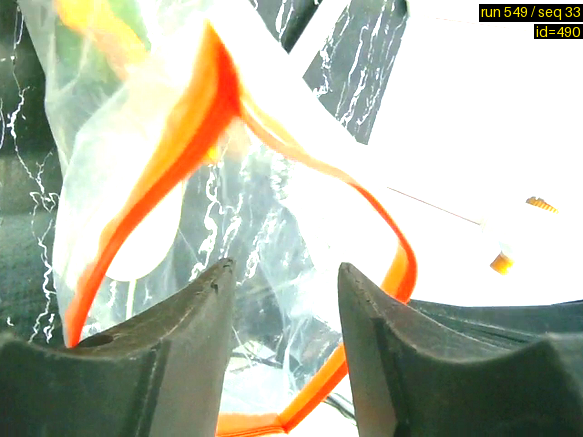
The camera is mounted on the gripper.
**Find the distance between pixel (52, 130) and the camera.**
roughly 0.258 m

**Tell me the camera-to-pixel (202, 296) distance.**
roughly 0.103 m

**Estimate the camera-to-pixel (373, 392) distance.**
roughly 0.087 m

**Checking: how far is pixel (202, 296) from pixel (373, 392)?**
roughly 0.048 m

